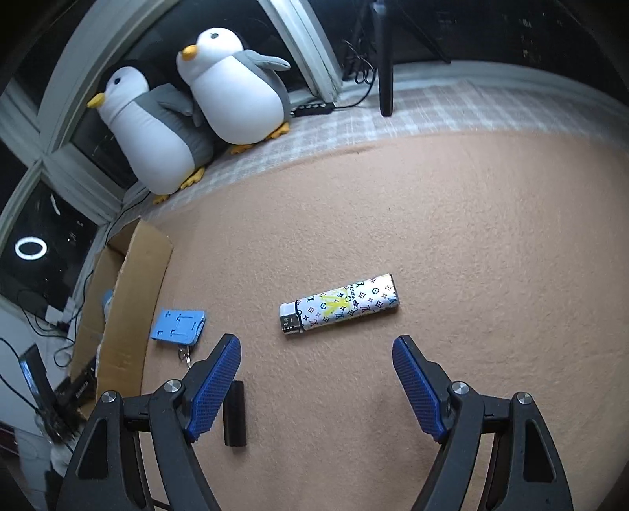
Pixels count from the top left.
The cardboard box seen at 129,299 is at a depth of 0.216 m.
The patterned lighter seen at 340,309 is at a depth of 0.155 m.
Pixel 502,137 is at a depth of 0.170 m.
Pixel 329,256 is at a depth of 0.189 m.
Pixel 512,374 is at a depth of 0.102 m.
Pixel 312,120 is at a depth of 0.308 m.
